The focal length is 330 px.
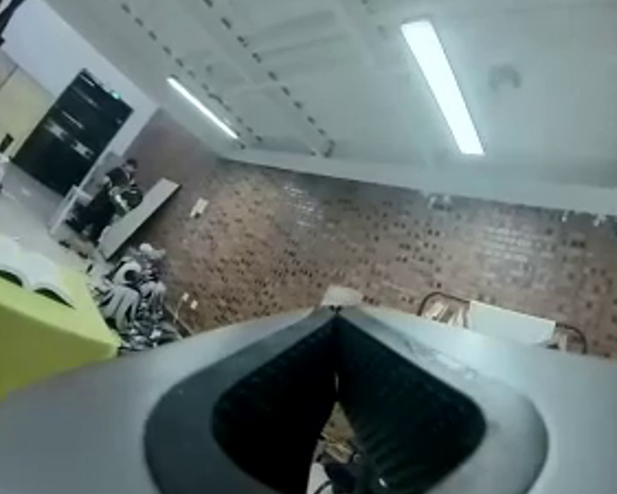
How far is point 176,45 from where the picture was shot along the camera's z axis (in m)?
3.501

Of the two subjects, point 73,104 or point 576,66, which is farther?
point 73,104

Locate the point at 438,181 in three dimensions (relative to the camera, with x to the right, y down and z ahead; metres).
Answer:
(1.259, -0.596, 3.045)

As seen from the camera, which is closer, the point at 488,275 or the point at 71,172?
the point at 488,275

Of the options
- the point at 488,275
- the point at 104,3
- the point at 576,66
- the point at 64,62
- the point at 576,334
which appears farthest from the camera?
the point at 64,62

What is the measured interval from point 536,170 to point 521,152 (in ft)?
0.757

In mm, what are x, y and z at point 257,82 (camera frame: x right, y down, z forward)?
(-560, -1697, 3165)

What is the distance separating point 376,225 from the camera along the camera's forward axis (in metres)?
3.291

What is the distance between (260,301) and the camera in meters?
3.763

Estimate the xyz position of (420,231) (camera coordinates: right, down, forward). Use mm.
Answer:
(1018, -112, 2977)

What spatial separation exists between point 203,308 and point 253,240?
1.065 meters

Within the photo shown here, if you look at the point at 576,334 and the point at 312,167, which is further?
the point at 312,167

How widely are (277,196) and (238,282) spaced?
1190 millimetres

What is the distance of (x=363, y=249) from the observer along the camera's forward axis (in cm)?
328.2

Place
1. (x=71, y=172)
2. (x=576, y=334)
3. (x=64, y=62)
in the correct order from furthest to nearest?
(x=71, y=172)
(x=64, y=62)
(x=576, y=334)

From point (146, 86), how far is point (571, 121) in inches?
207.04

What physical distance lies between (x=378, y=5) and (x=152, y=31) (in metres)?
3.216

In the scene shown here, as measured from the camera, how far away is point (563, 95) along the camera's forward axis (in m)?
1.740

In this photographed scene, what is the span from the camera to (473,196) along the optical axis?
2778 millimetres

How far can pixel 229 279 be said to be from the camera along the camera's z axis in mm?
4189

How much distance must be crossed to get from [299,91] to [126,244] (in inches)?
171.70

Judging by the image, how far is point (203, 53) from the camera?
3426 mm

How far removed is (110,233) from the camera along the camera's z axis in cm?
567.6
